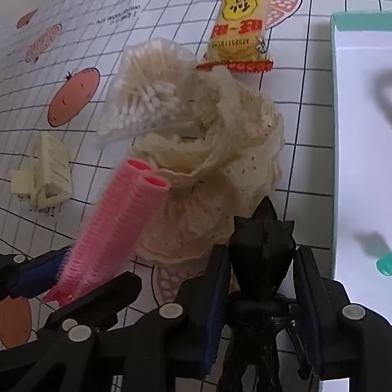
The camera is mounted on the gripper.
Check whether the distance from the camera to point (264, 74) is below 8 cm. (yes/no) No
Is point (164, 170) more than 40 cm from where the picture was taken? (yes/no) No
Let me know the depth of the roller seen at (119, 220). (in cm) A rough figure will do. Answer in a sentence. The roller seen at (119, 220) sits about 13 cm away.
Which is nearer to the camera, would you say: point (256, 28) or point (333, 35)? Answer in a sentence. The closer one is point (333, 35).
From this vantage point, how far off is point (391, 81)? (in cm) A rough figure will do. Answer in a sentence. That's 15 cm.
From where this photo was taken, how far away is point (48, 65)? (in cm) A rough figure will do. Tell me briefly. Close to 33 cm.
